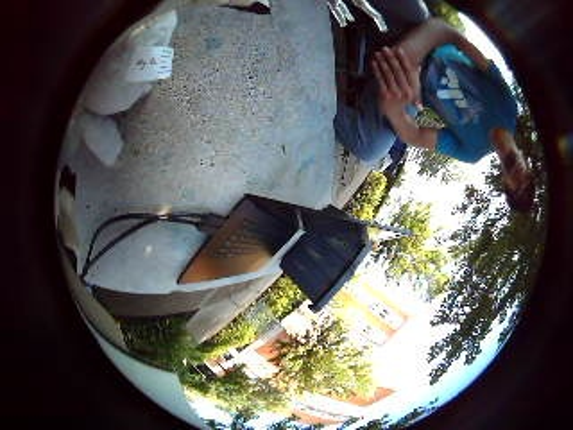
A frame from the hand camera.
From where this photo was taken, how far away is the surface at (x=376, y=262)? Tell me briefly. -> The surface at (x=376, y=262) sits 412.7 centimetres from the camera.
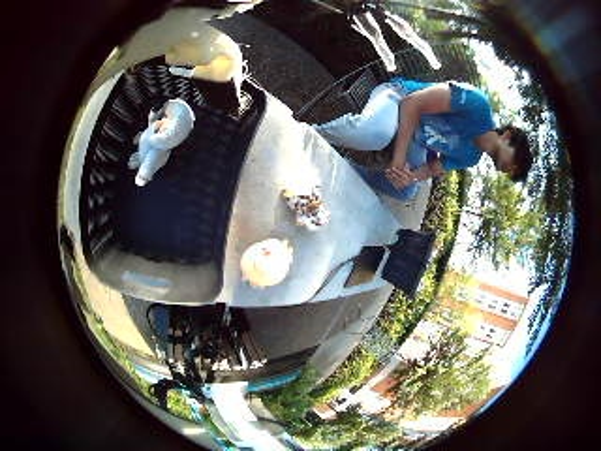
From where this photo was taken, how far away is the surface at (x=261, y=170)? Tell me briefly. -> The surface at (x=261, y=170) sits 32.9 centimetres from the camera.
